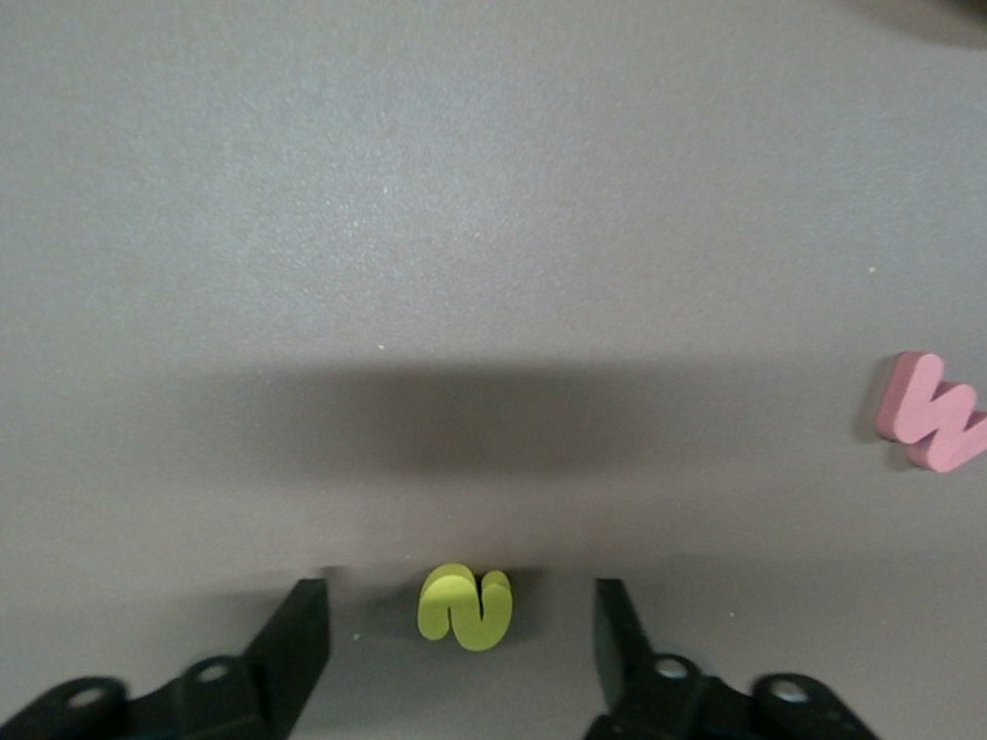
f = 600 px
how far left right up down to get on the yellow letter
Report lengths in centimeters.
0.2 centimetres left and 0.6 centimetres up to line up with the yellow letter.
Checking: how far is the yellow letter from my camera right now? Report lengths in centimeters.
That's 15.3 centimetres.
